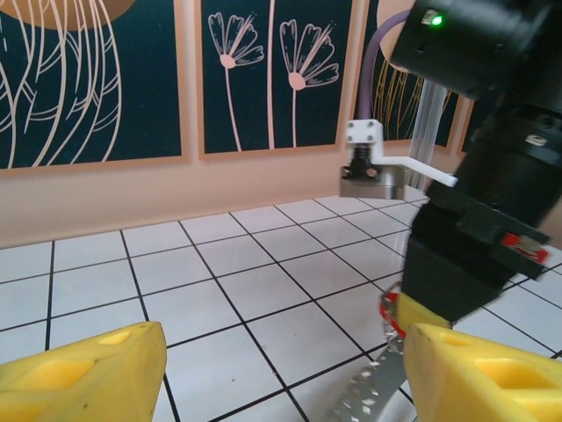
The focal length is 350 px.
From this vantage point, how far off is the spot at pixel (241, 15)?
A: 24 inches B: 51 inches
A: 24 inches
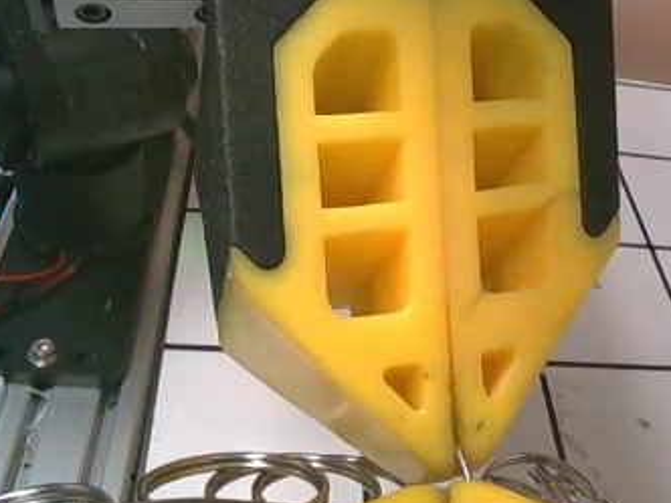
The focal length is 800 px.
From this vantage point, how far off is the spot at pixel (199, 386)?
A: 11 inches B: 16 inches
B: 16 inches
